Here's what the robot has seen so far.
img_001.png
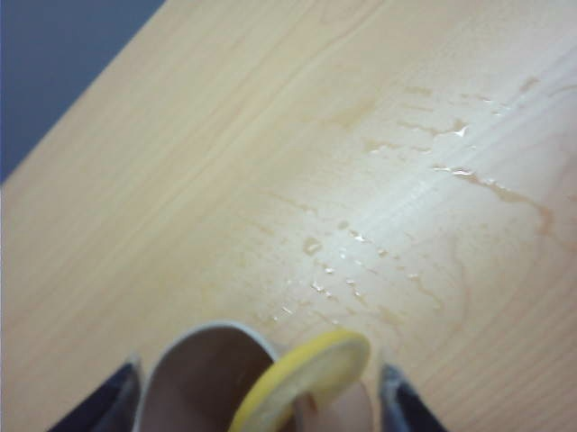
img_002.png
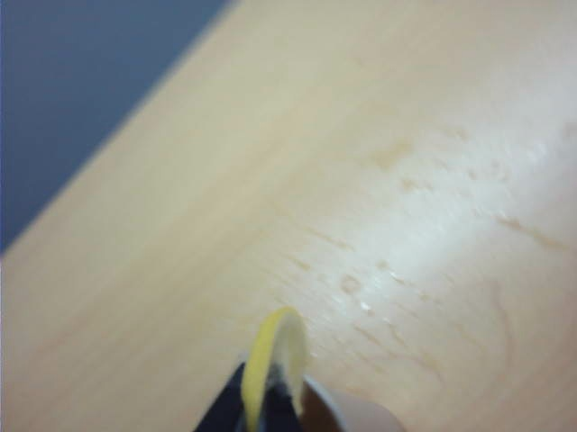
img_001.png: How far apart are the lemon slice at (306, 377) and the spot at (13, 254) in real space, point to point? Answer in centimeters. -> 41.0 cm.
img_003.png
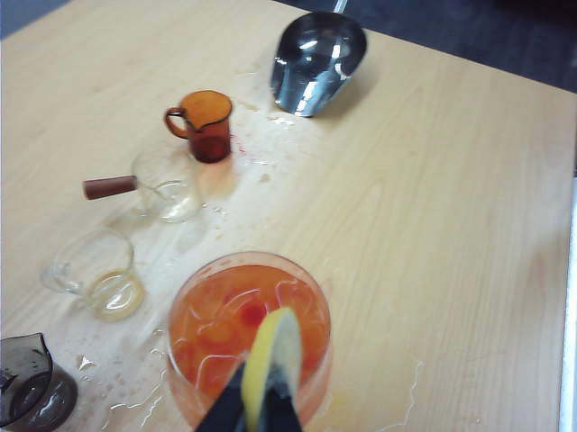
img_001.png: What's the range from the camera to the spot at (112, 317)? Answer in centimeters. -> 31.8 cm.
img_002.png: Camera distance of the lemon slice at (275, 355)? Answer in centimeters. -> 10.1 cm.
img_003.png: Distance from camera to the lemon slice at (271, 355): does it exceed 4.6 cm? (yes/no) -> Yes.
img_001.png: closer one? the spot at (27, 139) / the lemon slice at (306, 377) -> The lemon slice at (306, 377).
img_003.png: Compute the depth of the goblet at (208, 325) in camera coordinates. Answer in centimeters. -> 17.4 cm.
